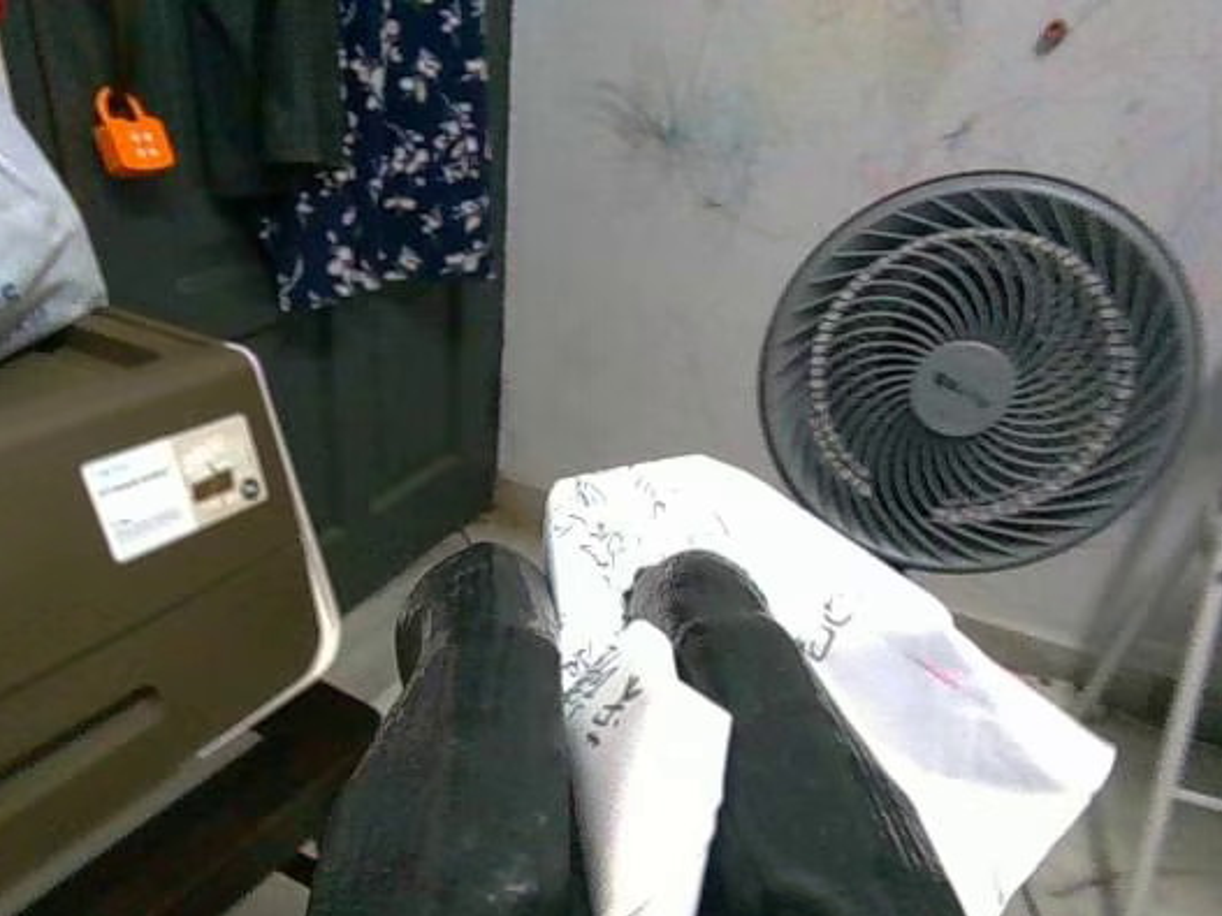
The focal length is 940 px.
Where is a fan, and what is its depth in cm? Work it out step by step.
Location: (977, 369)
Endpoints: (980, 172), (980, 569)
Apparent size = 569 - 172 = 397 px
Real size: about 26.8 cm
Depth = focal length * real size / apparent size = 940 * 26.8 / 397 = 63.5 cm
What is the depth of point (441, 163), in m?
1.320
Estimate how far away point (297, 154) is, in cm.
100.5
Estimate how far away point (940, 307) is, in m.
0.626
